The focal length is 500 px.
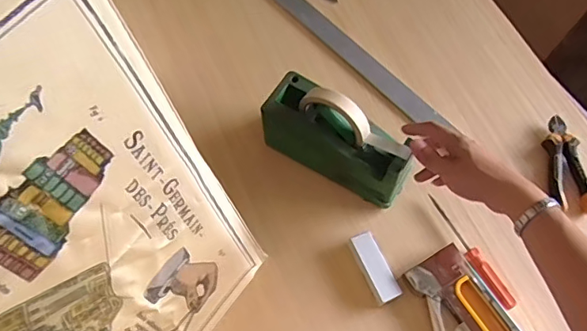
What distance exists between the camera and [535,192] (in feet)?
1.596

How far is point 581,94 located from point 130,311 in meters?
1.459

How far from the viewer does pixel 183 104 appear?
0.775m

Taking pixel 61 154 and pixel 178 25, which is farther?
pixel 178 25

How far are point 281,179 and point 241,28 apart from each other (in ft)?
0.905

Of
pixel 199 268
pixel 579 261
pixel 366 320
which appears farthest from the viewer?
pixel 366 320

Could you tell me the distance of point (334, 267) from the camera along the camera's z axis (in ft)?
2.109

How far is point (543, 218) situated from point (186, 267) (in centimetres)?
36.0

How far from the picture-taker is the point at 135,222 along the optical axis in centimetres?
43.8

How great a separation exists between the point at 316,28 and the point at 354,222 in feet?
1.109

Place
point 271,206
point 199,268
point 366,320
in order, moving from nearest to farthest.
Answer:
point 199,268
point 366,320
point 271,206

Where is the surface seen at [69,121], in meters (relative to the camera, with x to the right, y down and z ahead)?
(-0.149, -0.029, 0.346)

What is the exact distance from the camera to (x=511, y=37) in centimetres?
81.7

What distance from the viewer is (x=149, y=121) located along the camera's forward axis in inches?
15.84

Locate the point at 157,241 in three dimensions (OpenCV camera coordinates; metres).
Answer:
(-0.124, 0.071, 0.470)

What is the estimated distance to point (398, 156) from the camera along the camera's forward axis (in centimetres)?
61.4

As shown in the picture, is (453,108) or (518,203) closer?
(518,203)

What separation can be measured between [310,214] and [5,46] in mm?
445

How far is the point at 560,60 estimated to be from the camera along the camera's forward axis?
144.8 centimetres

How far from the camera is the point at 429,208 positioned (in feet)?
2.210

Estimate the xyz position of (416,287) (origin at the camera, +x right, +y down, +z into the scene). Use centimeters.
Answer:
(15.3, 15.2, 61.1)

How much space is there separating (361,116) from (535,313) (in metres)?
0.335

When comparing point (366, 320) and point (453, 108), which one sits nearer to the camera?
point (366, 320)
